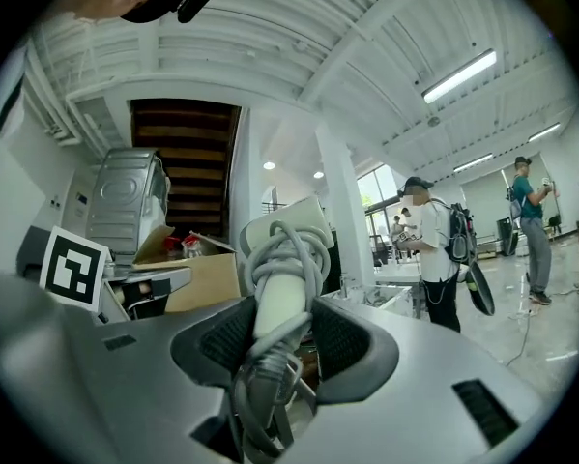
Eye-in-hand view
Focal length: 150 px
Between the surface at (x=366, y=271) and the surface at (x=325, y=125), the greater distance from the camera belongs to the surface at (x=325, y=125).
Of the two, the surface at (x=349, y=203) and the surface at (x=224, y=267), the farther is the surface at (x=349, y=203).
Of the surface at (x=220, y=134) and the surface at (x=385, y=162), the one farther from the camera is the surface at (x=385, y=162).
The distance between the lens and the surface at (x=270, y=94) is 1.14 m.
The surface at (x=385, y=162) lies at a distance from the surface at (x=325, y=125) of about 1.74 m.
